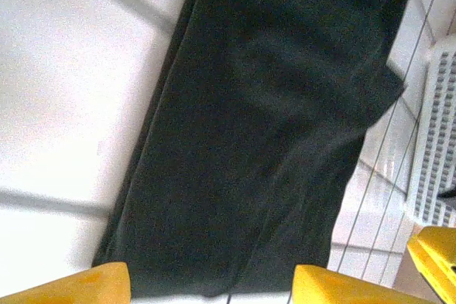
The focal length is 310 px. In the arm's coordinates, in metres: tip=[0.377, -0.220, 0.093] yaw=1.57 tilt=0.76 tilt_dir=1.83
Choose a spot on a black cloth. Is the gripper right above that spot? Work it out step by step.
Black cloth: at (276, 82)
Spot straight below the gripper: (99, 202)
Error right in the image: about 0.117 m
Error up in the image: about 0.056 m
Image right, in the arm's axes = (cos(yaw), sin(yaw)) = (cos(1.57), sin(1.57)) = (0.001, 1.000)
Image up, in the arm's axes = (-sin(yaw), cos(yaw)) = (-1.000, 0.001)
Move = error right * image right + error up * image up = 0.117 * (0.001, 1.000) + 0.056 * (-1.000, 0.001) = (-0.056, 0.117) m
Goal = tip + move = (0.377, -0.220) + (-0.056, 0.117) = (0.321, -0.103) m
Length of the move = sqrt((-0.056)^2 + 0.117^2) = 0.130 m
Lined up (within 0.02 m)? 0.130 >= 0.02, so no
